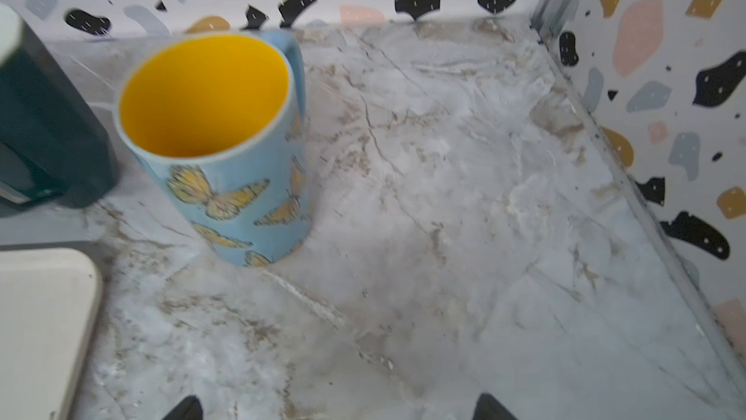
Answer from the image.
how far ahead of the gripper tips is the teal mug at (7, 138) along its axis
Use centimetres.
Close to 12.2 centimetres.
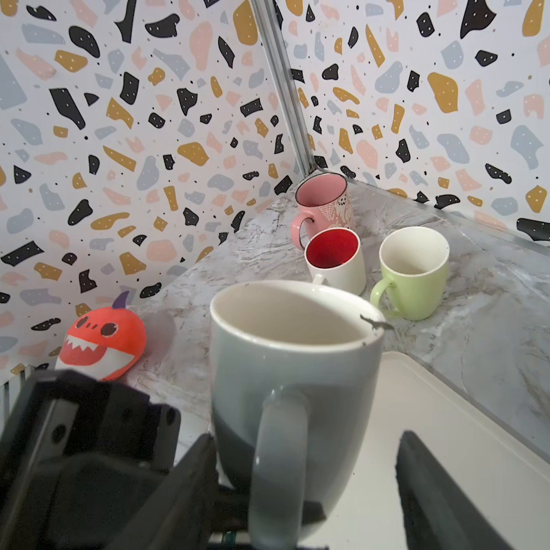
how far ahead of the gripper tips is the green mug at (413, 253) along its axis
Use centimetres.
Close to 32.2 centimetres.
